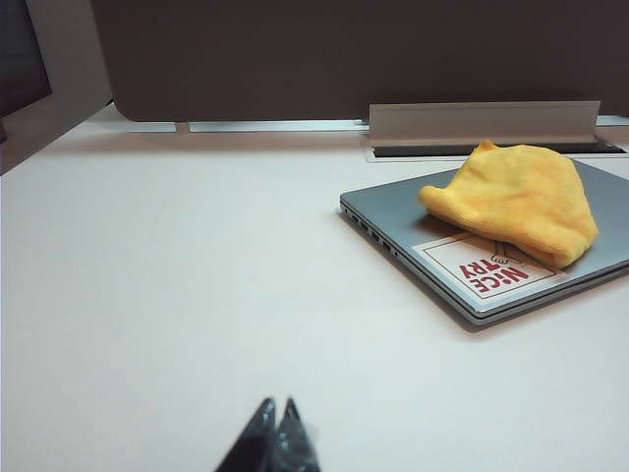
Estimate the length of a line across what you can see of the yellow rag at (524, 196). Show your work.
Actual size ~ 14.2 cm
Edges: (459, 169), (596, 227)
Size in pixels = sqrt((596 - 459)**2 + (227 - 169)**2) = 149 px
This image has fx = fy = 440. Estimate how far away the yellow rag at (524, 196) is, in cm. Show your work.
Depth = focal length * actual size / size in pixels = 440 * 14.2 / 149 = 41.9 cm
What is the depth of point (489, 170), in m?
0.458
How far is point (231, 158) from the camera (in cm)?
65.8
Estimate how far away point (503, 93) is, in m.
0.729
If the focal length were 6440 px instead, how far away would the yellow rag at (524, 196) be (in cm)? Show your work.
Depth = focal length * actual size / size in pixels = 6440 * 14.2 / 149 = 613.7 cm
